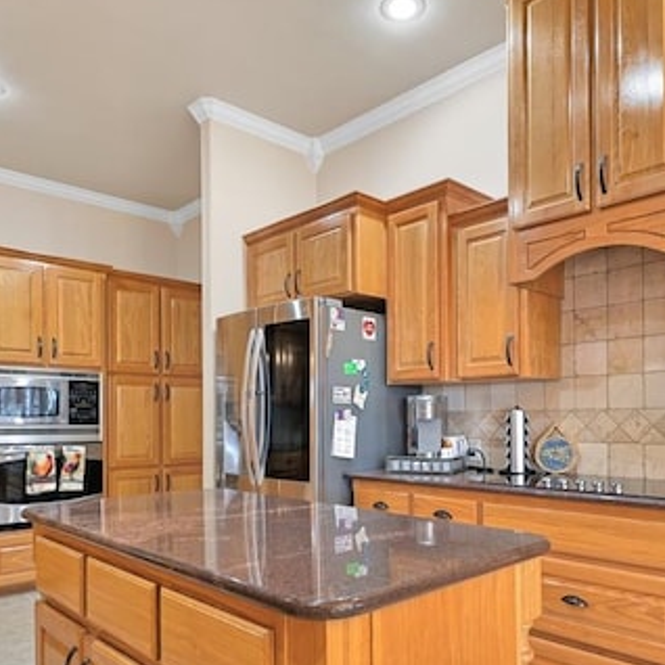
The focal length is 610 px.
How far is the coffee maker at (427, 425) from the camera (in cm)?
322.9
